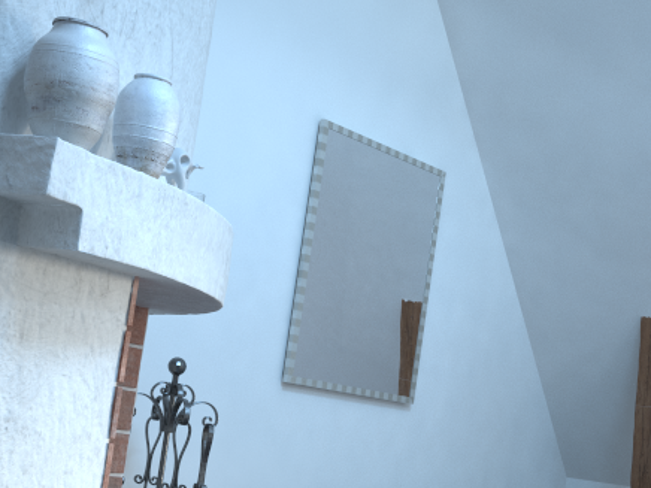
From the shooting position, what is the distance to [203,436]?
5017 millimetres

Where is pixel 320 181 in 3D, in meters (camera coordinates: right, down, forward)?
(-0.02, -0.28, 5.99)

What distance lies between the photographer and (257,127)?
5731 mm

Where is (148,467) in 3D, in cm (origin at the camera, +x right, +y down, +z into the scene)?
(-67, 85, 505)

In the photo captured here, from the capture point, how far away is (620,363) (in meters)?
7.15

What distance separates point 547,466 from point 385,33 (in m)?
2.82

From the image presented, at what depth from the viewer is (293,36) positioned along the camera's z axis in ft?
19.3

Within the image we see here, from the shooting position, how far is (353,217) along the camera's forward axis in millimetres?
6177

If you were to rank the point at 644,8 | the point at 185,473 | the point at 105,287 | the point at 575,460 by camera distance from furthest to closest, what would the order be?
the point at 575,460, the point at 644,8, the point at 185,473, the point at 105,287

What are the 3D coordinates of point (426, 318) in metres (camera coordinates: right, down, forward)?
(0.51, 0.38, 6.70)

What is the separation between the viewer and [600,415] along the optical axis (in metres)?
7.43

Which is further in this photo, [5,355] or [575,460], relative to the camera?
[575,460]

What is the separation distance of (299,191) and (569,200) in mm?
1625

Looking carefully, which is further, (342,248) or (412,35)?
(412,35)

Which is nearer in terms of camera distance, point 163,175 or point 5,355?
point 5,355

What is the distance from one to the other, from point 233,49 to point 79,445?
2.66 metres

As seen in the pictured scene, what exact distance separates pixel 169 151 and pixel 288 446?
287 cm

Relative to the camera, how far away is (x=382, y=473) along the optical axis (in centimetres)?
645

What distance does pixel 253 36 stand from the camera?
570 centimetres

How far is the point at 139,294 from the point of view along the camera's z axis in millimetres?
3995

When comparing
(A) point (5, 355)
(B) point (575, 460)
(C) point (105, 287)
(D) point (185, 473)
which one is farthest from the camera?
(B) point (575, 460)

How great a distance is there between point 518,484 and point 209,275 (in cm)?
424

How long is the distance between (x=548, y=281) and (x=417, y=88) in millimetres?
1354
